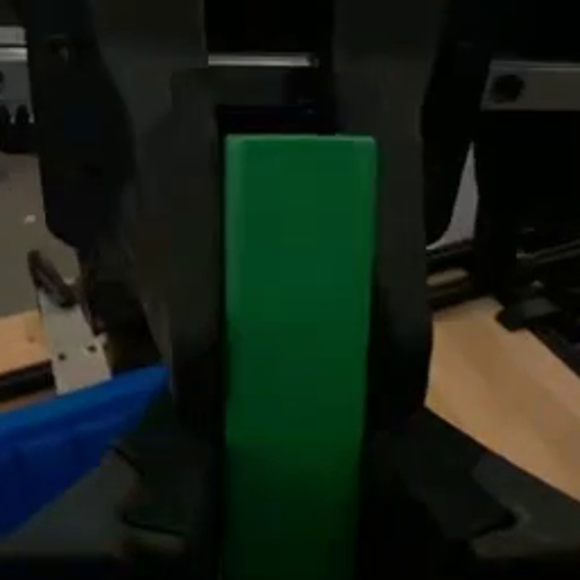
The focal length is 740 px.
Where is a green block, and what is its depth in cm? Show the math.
Position in the image: (295, 177)
Endpoints: (228, 400), (364, 401)
Size in pixels = √((364 - 228)² + (401 - 400)²) = 136 px
Real size ≈ 1.5 cm
Distance = focal length × real size / size in pixels = 740 × 1.5 / 136 = 8.2 cm
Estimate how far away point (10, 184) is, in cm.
269.5
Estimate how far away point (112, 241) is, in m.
0.15
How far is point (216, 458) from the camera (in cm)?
7.7
